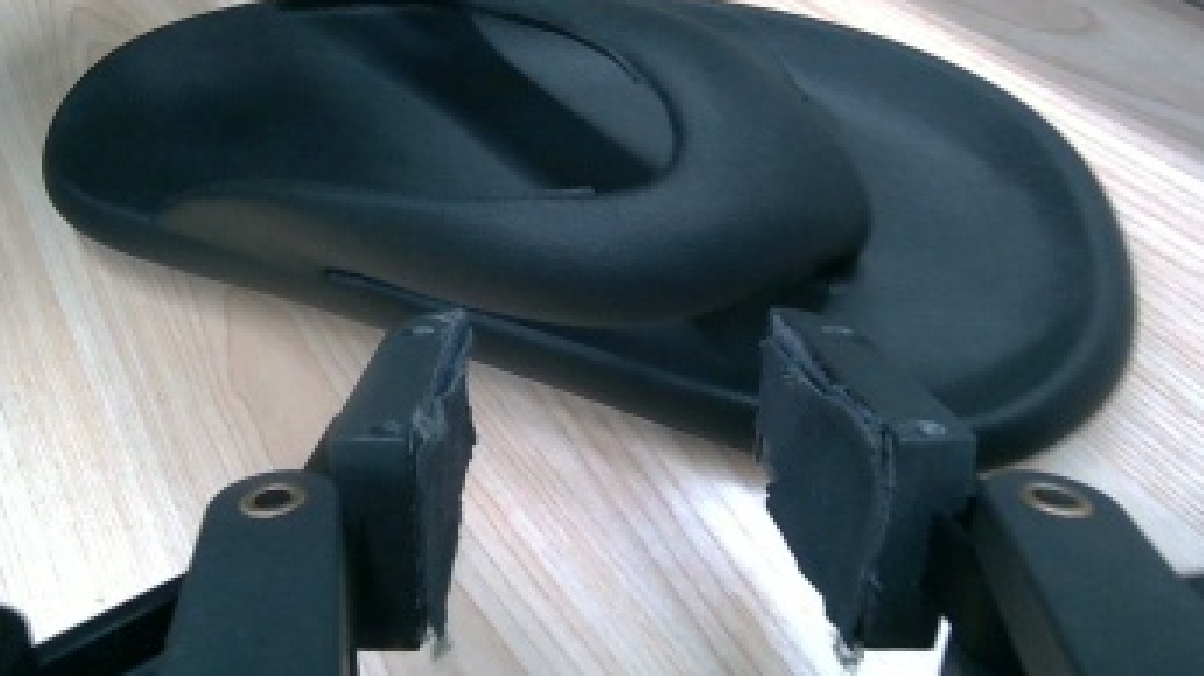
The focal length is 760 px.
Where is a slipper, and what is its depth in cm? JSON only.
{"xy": [614, 166], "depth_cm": 16.0}
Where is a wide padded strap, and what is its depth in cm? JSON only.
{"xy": [652, 250], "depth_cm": 10.9}
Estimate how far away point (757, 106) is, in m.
0.12
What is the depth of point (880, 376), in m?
0.08
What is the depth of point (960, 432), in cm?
7.1
